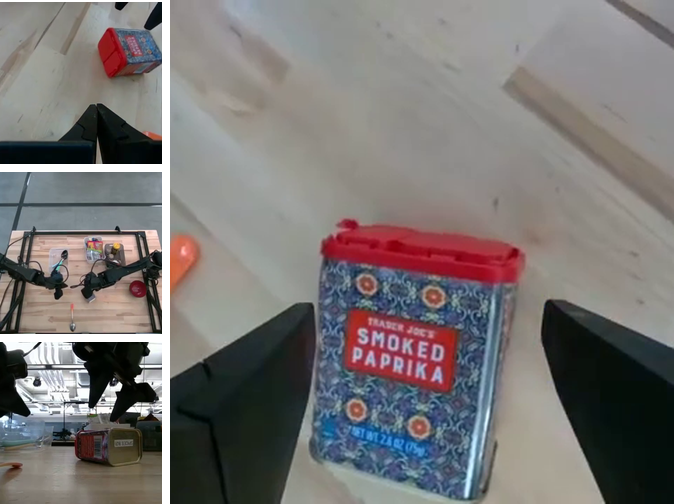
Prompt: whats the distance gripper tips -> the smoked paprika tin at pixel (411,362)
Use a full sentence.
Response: The straight-line distance between the gripper tips and the smoked paprika tin at pixel (411,362) is 42 mm.

